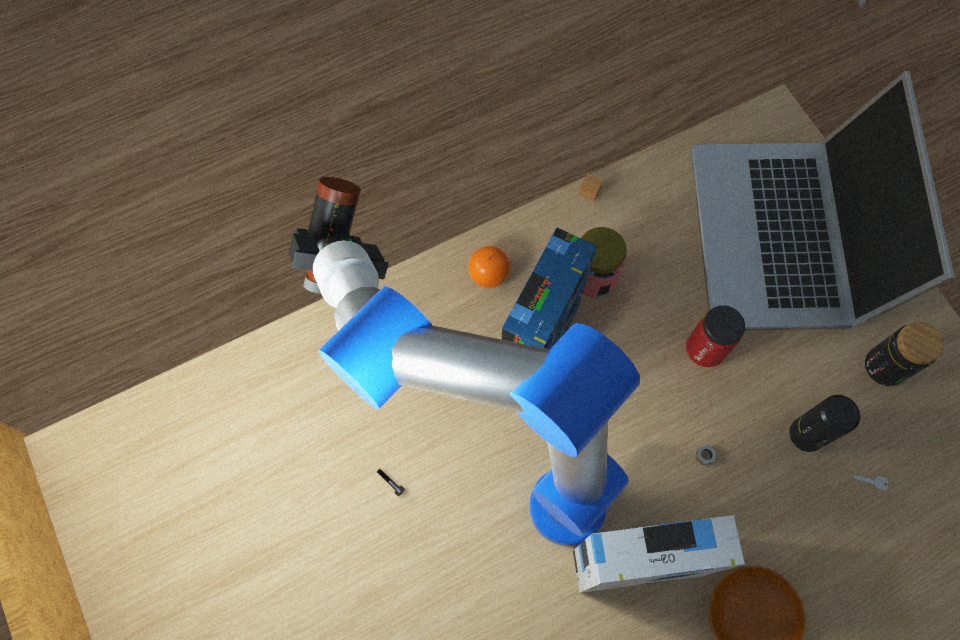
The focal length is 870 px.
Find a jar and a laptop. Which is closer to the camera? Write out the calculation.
Jar: pixel (715, 336), depth ≈ 122.0 cm
Laptop: pixel (823, 221), depth ≈ 139.6 cm
Comparison: 122.0 < 139.6
Answer: jar
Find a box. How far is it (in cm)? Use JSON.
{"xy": [551, 292], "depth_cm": 112.2}
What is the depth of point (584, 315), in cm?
135.4
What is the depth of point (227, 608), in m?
1.21
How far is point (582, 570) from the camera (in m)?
1.15
